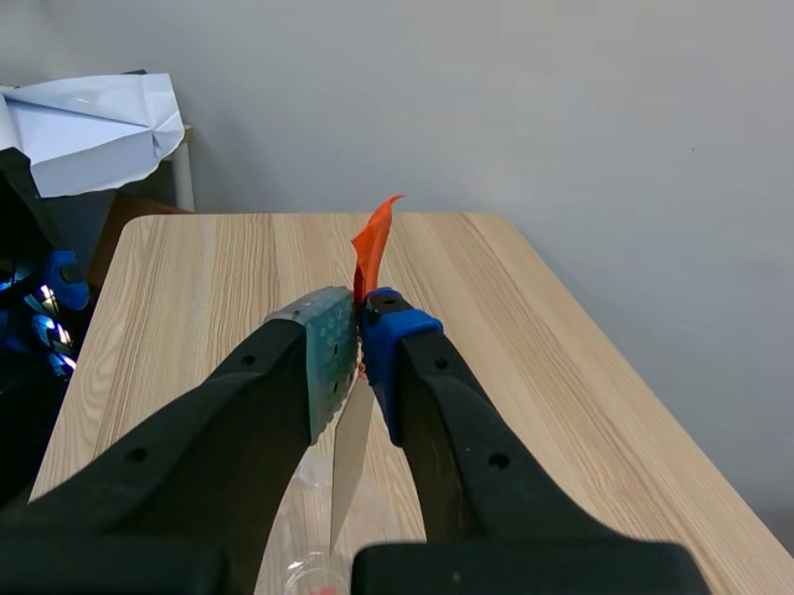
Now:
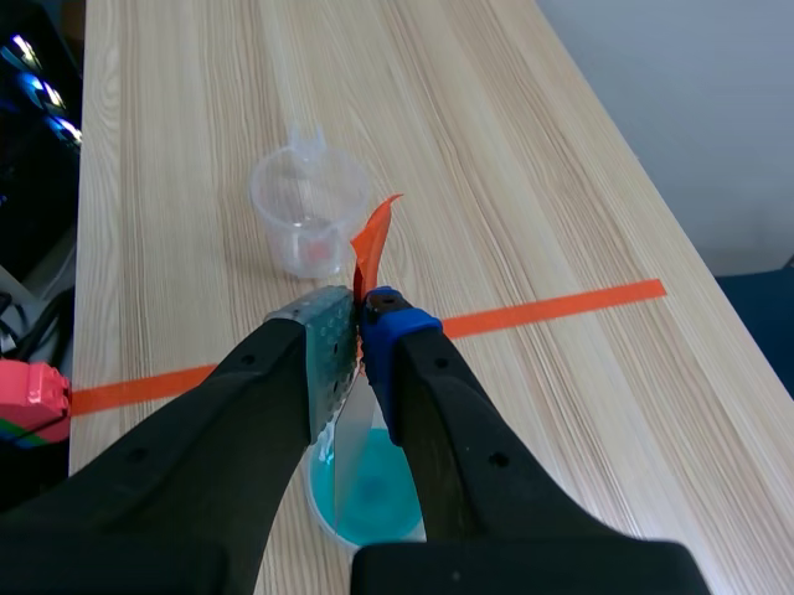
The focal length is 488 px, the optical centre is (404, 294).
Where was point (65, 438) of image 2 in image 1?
out of view
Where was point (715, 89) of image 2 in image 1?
[739, 348]
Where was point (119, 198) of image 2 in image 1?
hidden
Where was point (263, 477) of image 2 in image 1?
on the gripper
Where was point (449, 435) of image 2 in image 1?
on the gripper
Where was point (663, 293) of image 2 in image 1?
out of view
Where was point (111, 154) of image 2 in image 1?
[82, 453]
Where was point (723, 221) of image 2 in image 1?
[776, 480]
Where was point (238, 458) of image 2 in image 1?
on the gripper
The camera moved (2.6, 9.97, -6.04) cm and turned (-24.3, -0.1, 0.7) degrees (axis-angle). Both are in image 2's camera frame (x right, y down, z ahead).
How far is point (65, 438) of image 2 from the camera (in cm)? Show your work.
In image 1: out of view, so can't triangulate
Depth: about 37.7 cm
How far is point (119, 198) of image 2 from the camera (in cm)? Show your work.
In image 1: hidden, so can't triangulate
Depth: about 45.8 cm
